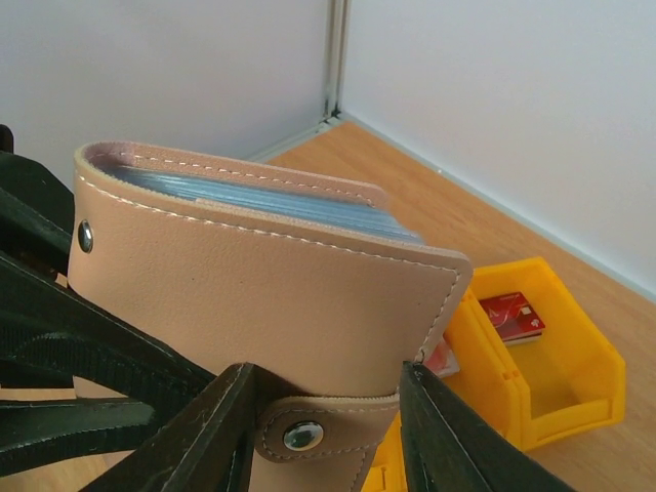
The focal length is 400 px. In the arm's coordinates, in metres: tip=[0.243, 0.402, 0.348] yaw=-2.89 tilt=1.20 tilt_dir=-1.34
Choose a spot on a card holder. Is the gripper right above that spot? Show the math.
Card holder: pixel (338, 297)
Where the gripper would land: (327, 385)
Offset right in the image ≈ 0.000 m
Offset up in the image ≈ 0.008 m
Image right, in the arm's axes = (cos(yaw), sin(yaw)) = (cos(-2.89), sin(-2.89)) = (-0.969, -0.249)
Image up, in the arm's axes = (-sin(yaw), cos(yaw)) = (0.249, -0.969)
Move = offset right × image right + offset up × image up = 0.000 × (-0.969, -0.249) + 0.008 × (0.249, -0.969) = (0.002, -0.008) m
Target = tip + move = (0.243, 0.402) + (0.002, -0.008) = (0.245, 0.394) m
Length of the move = √(0.002² + (-0.008)²) = 0.008 m
Lined up (within 0.02 m)? 0.008 < 0.02, so yes
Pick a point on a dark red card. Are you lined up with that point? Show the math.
Dark red card: pixel (514, 317)
Where the gripper would land: (327, 385)
Offset right in the image ≈ 0.236 m
Offset up in the image ≈ 0.220 m
Image right, in the arm's axes = (cos(yaw), sin(yaw)) = (cos(-2.89), sin(-2.89)) = (-0.969, -0.249)
Image up, in the arm's axes = (-sin(yaw), cos(yaw)) = (0.249, -0.969)
Move = offset right × image right + offset up × image up = 0.236 × (-0.969, -0.249) + 0.220 × (0.249, -0.969) = (-0.174, -0.272) m
Target = tip + move = (0.243, 0.402) + (-0.174, -0.272) = (0.069, 0.130) m
Length of the move = √((-0.174)² + (-0.272)²) = 0.323 m
Lined up (within 0.02 m)? 0.323 ≥ 0.02, so no
